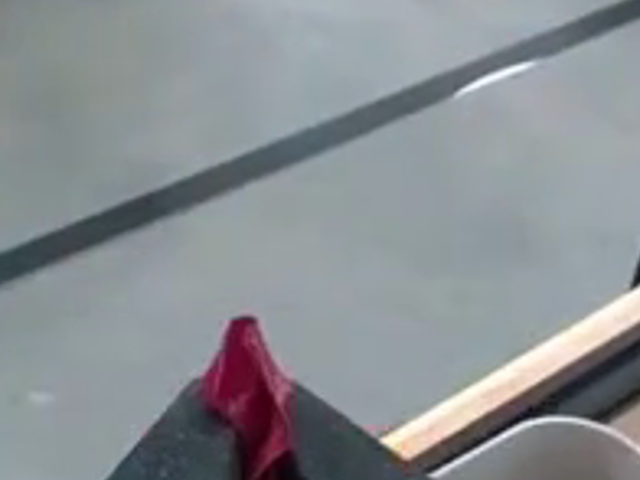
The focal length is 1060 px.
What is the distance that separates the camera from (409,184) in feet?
6.24

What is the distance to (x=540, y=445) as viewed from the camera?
0.31 metres

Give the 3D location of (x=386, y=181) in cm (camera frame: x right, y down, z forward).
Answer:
(11.0, -10.3, 190.7)

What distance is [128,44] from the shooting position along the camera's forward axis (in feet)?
7.32

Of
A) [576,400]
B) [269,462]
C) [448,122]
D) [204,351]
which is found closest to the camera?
[269,462]

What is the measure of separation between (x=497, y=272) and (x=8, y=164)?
0.89 metres

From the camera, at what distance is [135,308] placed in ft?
5.37

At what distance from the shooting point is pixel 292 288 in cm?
168.6

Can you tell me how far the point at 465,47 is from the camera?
224.9 cm

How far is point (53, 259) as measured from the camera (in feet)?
5.62

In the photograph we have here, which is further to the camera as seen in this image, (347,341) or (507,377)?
(347,341)

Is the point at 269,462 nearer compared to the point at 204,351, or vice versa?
the point at 269,462

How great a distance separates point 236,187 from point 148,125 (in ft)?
0.83

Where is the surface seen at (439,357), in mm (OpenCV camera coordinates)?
(166, 172, 1592)

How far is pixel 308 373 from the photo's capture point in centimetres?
155.6

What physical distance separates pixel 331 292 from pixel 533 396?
49.94 inches

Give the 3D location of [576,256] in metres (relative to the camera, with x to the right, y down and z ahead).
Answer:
(0.400, 0.026, 1.778)

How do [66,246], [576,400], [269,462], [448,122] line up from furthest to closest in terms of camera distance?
[448,122] → [66,246] → [576,400] → [269,462]

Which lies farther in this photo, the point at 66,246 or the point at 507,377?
the point at 66,246

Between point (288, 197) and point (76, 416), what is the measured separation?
580 millimetres

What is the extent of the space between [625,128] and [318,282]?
27.84 inches

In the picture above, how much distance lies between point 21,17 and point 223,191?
0.78 m

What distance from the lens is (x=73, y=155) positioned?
6.318 ft
